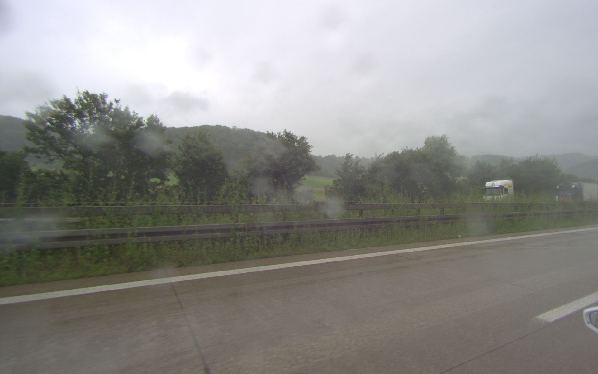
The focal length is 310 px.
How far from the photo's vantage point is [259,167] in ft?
105

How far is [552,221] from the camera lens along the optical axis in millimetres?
14573

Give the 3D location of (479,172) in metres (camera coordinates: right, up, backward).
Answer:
(31.03, 2.76, -53.30)

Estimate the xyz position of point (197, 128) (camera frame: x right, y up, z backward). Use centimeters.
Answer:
(-1063, 591, -3131)

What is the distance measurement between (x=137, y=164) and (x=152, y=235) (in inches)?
947

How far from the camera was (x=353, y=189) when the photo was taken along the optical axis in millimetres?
38821

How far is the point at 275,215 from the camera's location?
26.0 ft

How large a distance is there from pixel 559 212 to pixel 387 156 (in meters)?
30.6

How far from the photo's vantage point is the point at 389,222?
949cm

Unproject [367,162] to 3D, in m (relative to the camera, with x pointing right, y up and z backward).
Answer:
(9.93, 3.85, -46.33)

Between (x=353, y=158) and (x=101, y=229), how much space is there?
34.7m

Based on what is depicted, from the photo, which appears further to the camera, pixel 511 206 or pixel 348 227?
pixel 511 206

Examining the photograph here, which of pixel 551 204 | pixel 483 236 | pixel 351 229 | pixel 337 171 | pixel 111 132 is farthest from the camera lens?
pixel 337 171

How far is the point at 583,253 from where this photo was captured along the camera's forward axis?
7485 mm

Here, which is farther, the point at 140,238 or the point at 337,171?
the point at 337,171

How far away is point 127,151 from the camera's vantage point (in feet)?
85.2

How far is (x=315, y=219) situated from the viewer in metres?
8.24

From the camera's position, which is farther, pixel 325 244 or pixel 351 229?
pixel 351 229

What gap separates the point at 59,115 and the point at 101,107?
2826mm

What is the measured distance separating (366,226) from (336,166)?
109 feet

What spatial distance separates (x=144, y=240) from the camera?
20.3 ft

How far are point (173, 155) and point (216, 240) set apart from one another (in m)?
27.6

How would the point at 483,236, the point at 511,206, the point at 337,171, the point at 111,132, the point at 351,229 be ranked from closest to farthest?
the point at 351,229, the point at 483,236, the point at 511,206, the point at 111,132, the point at 337,171
